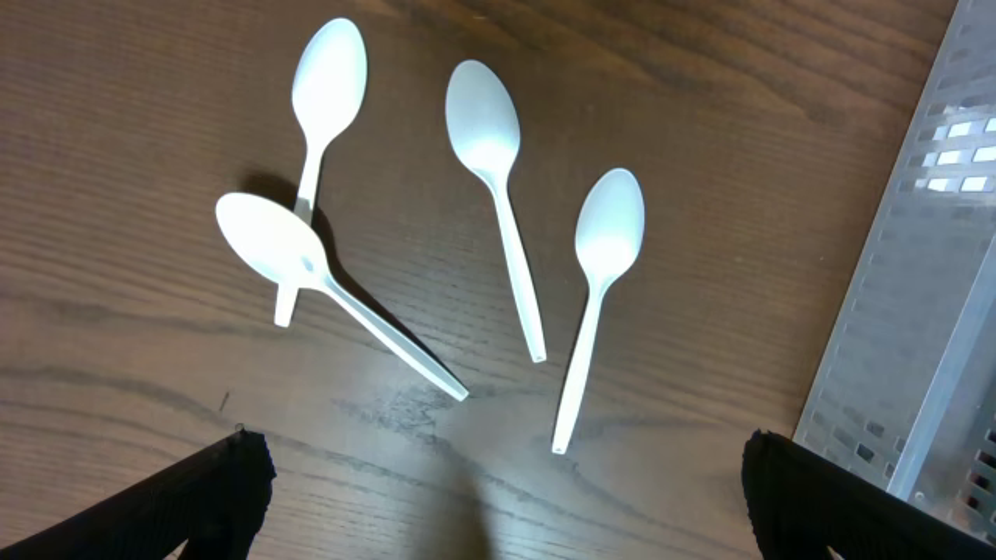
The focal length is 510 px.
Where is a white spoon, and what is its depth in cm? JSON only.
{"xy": [483, 122], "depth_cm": 26.6}
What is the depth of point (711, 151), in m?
0.275
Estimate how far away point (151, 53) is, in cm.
26.2
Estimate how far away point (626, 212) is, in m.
0.277
